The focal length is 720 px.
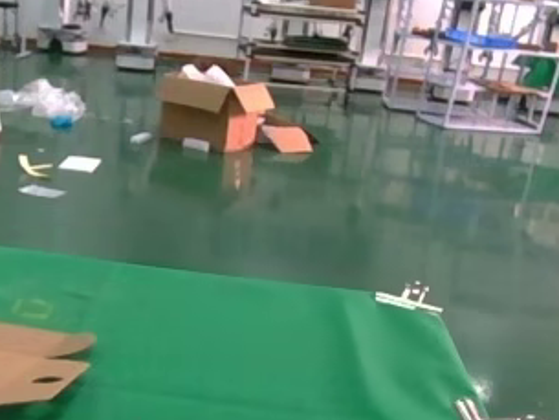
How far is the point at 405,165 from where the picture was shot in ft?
15.345

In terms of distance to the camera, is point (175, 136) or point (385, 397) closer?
point (385, 397)

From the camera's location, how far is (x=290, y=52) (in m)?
6.187

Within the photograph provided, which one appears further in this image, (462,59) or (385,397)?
(462,59)

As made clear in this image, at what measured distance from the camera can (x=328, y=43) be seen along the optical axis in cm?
627.0

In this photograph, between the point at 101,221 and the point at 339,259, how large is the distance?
1.042 metres

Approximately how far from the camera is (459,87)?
19.851ft

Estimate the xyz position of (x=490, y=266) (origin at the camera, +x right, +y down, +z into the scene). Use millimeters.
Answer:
(892, 245, 3199)

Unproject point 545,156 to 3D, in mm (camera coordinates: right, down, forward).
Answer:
(1844, -369, 5300)

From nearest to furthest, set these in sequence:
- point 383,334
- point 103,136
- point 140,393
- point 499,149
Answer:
1. point 140,393
2. point 383,334
3. point 103,136
4. point 499,149

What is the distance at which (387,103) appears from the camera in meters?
6.321

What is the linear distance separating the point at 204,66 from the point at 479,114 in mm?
2391

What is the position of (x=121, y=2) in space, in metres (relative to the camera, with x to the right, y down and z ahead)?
(-1.448, -1.903, 6.518)

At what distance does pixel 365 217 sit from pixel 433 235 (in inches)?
13.50

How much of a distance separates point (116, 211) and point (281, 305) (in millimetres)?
2556

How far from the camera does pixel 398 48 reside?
21.137 ft

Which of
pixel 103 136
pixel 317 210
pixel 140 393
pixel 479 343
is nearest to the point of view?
pixel 140 393

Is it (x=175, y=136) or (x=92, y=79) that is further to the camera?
(x=92, y=79)

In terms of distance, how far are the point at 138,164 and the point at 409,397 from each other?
3501 millimetres

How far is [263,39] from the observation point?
6.254m

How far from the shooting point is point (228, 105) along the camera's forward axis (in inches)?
171.73

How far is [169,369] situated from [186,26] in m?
6.383

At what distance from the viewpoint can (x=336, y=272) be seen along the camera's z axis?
294.1 centimetres
